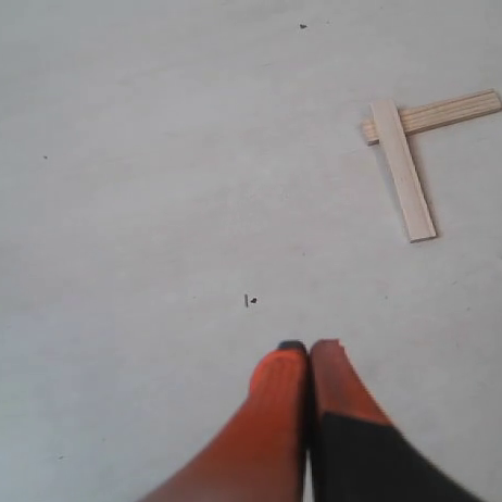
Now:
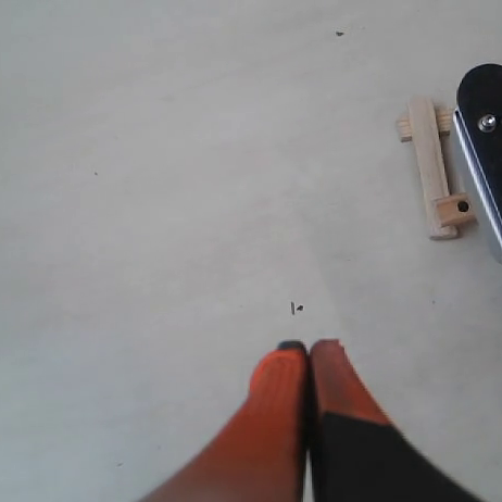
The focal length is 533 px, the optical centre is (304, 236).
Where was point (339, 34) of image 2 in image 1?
[302, 27]
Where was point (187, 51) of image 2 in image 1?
[148, 35]
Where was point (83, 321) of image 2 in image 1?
[28, 307]
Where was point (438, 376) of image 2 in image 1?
[387, 370]
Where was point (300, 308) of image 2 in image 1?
[254, 300]
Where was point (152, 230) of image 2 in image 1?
[105, 217]
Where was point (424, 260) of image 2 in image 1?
[378, 256]
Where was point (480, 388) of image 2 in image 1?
[427, 382]
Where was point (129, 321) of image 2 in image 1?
[77, 309]
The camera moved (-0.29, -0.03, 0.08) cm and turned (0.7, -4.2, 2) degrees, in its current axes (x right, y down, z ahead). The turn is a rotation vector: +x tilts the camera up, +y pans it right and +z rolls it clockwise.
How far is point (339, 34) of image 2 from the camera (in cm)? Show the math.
Match in image 1: (302, 27)
Lens distortion: small
Without the rotation = (302, 27) rotated by (-0.7, 4.2, -2) degrees = (334, 34)
Parallax in x = 334 − 339 = -5 px, too small to triangulate
Estimated depth ≈ 45.3 cm
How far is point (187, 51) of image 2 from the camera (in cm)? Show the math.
Match in image 1: (148, 35)
Lens distortion: small
Without the rotation = (148, 35) rotated by (-0.7, 4.2, -2) degrees = (184, 51)
Parallax in x = 184 − 187 = -3 px, too small to triangulate
Estimated depth ≈ 44.7 cm
